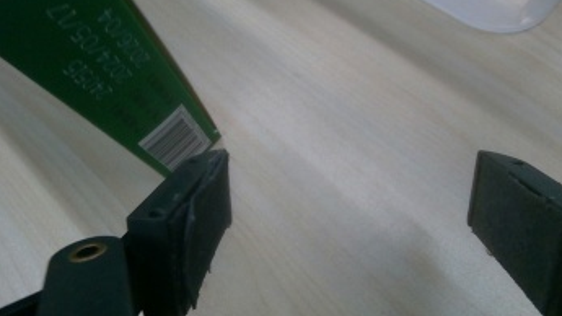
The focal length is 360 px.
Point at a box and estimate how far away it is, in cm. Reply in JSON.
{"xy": [59, 20], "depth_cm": 7.2}
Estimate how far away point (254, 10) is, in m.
0.182
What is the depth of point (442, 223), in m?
0.133
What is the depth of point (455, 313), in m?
0.121
